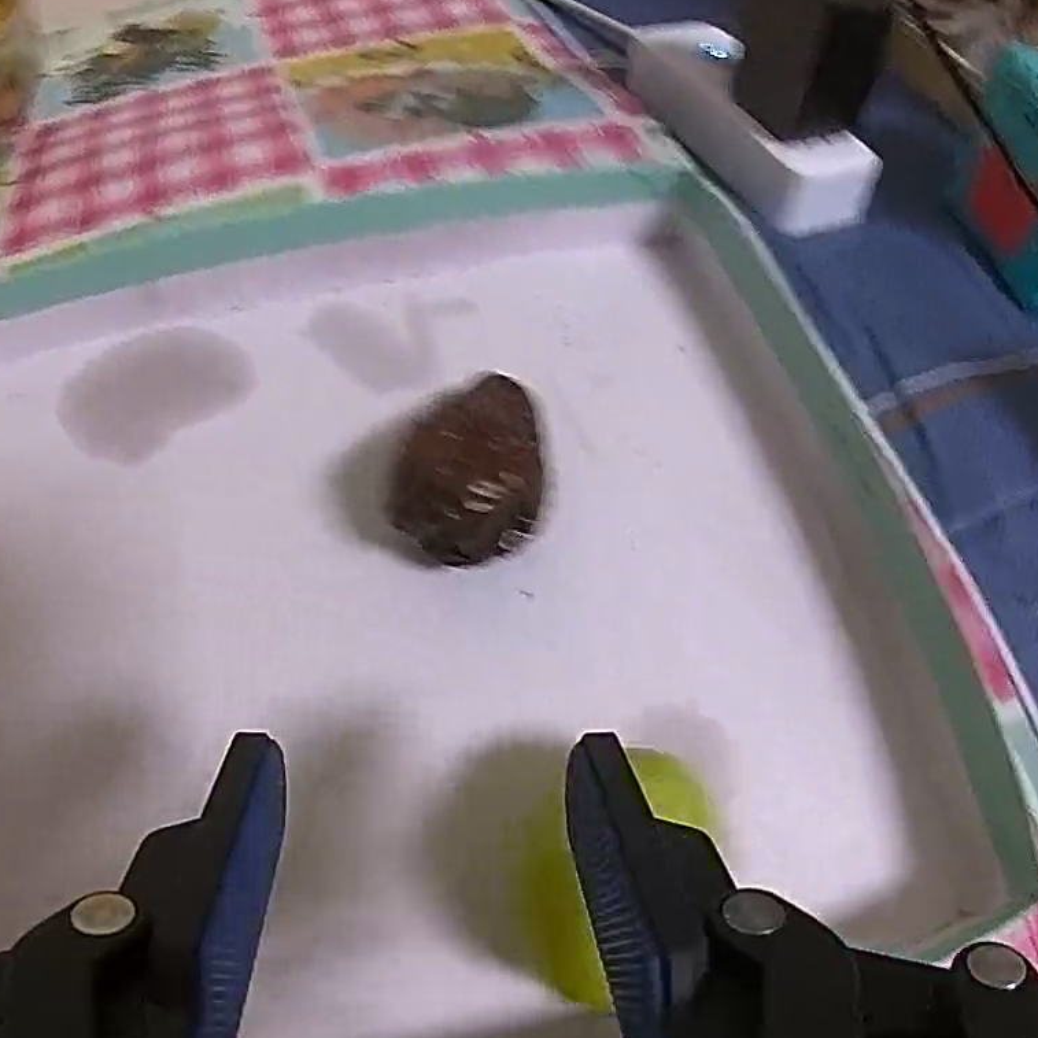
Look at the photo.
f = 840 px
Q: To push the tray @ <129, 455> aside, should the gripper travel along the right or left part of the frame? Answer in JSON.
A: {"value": "left"}
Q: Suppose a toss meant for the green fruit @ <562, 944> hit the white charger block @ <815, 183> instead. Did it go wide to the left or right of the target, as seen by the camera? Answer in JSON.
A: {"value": "right"}
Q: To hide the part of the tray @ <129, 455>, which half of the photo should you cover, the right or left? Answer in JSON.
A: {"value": "left"}
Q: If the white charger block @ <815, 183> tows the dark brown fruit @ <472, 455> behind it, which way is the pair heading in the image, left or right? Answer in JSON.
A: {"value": "right"}
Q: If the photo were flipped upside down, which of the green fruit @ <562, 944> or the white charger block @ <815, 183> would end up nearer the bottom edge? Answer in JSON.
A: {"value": "the white charger block"}
